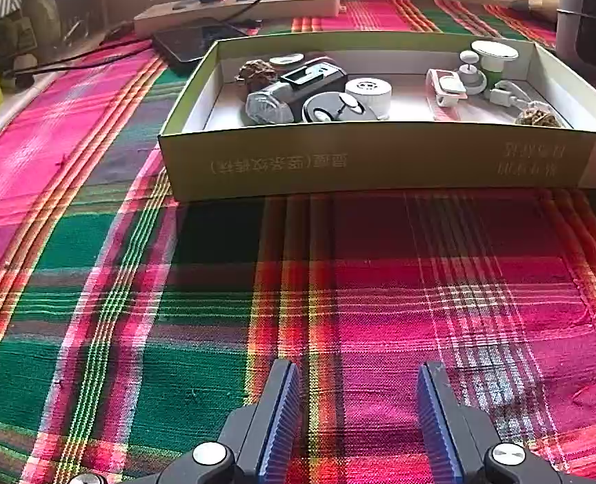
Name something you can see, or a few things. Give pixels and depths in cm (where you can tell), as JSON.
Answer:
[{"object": "white round cap", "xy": [368, 93], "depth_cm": 22.9}, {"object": "dark key fob", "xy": [334, 109], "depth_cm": 21.1}, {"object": "power strip", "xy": [227, 7], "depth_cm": 44.7}, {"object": "brown walnut", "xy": [539, 117]}, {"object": "dark phone", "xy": [196, 41], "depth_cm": 37.1}, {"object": "shallow green cardboard box", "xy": [399, 160], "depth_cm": 17.9}]

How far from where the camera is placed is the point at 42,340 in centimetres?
14.8

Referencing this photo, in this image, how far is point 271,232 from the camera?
0.18 meters

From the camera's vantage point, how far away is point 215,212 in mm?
192

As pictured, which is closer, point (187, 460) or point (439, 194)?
point (187, 460)

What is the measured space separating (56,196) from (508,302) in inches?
9.38

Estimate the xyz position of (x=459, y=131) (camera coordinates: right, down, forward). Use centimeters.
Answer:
(6.7, -4.8, 16.7)

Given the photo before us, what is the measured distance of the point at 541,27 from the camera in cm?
45.2

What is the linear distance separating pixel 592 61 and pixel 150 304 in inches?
15.69

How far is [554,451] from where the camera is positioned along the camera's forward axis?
0.326 feet

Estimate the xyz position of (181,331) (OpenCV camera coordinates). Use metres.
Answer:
(-0.042, 0.031, 0.146)

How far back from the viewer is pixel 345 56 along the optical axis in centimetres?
28.6

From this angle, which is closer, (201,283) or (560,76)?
(201,283)

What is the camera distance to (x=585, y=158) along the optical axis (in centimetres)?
17.2

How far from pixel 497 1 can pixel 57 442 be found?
731mm

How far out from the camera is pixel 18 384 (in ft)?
0.44

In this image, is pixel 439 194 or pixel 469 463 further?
pixel 439 194

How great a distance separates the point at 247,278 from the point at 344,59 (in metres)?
0.20
